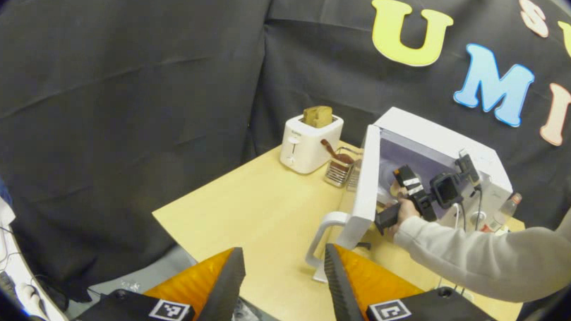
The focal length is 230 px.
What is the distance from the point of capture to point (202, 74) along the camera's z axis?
80.5 cm

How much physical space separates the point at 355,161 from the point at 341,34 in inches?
24.91

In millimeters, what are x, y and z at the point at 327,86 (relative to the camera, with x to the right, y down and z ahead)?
(190, -382, 962)

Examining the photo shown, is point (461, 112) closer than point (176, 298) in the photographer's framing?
No

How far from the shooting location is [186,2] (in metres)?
0.563

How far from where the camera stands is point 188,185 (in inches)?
39.98

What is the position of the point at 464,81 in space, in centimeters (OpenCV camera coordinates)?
(76.4, -37.2, 67.7)

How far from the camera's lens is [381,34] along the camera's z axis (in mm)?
744

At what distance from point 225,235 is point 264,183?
0.244 metres

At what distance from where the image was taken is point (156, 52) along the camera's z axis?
0.603 metres

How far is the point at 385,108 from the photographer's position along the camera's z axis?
35.60 inches

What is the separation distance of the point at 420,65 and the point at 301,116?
579 mm

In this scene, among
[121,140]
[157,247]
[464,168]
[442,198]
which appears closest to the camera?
[442,198]

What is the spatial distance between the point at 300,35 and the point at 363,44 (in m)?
0.292

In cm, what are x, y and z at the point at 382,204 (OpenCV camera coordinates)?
(29.6, 15.5, 63.5)

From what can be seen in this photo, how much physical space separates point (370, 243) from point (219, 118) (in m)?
0.843

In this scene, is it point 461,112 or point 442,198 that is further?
point 461,112

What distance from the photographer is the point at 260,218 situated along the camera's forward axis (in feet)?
1.852

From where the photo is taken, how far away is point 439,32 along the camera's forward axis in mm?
618

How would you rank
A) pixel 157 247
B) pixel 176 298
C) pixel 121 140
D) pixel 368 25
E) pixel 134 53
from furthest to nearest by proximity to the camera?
pixel 157 247, pixel 368 25, pixel 121 140, pixel 134 53, pixel 176 298

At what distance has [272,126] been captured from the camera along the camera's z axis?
121.3cm

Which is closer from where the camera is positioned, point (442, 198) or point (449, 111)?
point (442, 198)

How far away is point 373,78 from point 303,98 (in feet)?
1.159
